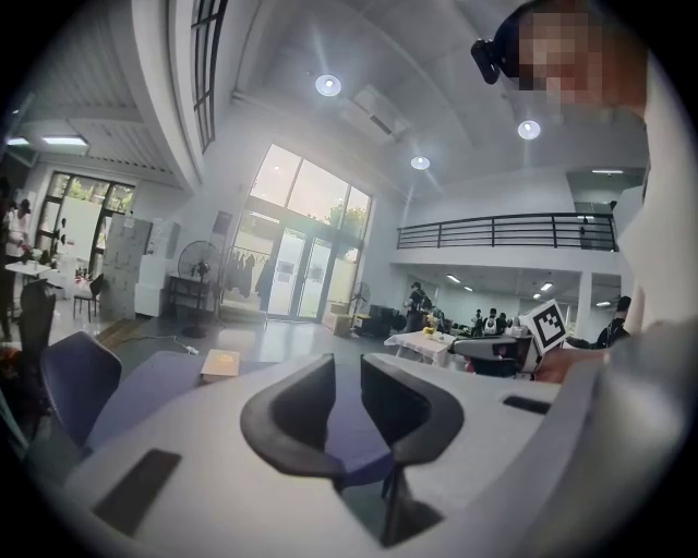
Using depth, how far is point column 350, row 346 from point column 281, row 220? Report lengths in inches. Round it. roughly 130 in
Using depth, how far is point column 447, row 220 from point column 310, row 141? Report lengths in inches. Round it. roughly 176 in
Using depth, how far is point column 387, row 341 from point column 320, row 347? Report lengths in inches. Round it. roughly 60 in
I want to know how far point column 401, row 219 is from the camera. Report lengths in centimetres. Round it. roughly 572 cm
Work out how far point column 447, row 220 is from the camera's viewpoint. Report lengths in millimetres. roughly 4271 mm
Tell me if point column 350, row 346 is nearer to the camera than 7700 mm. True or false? true
